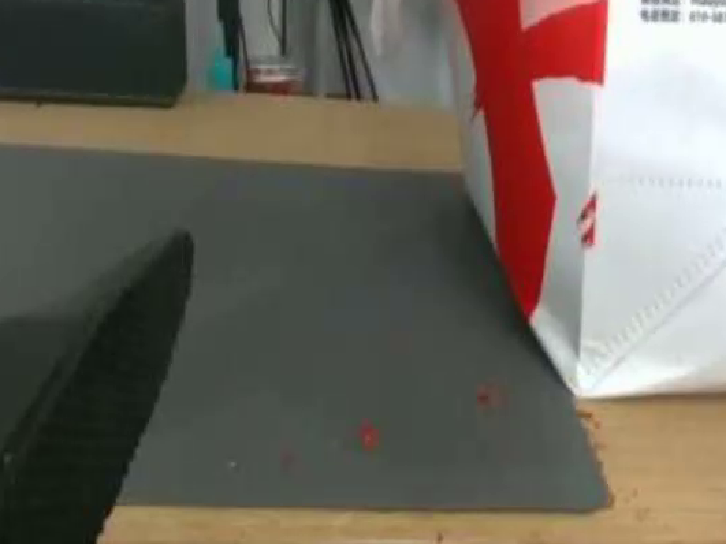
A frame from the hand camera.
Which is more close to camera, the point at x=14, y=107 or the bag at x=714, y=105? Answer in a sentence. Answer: Comparing how far the point at x=14, y=107 and the bag at x=714, y=105 are from the camera, the nearer is the bag at x=714, y=105.
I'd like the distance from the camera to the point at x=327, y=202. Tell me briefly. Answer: The point at x=327, y=202 sits 57.4 centimetres from the camera.
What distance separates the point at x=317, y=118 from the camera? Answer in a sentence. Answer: Looking through the camera, the point at x=317, y=118 is about 81.7 centimetres away.
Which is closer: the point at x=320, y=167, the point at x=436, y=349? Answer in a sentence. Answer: In the comparison between the point at x=320, y=167 and the point at x=436, y=349, the closer to the camera is the point at x=436, y=349.
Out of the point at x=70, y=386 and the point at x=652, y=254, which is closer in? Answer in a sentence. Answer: Comparing the point at x=70, y=386 with the point at x=652, y=254, the nearer to the camera is the point at x=70, y=386.
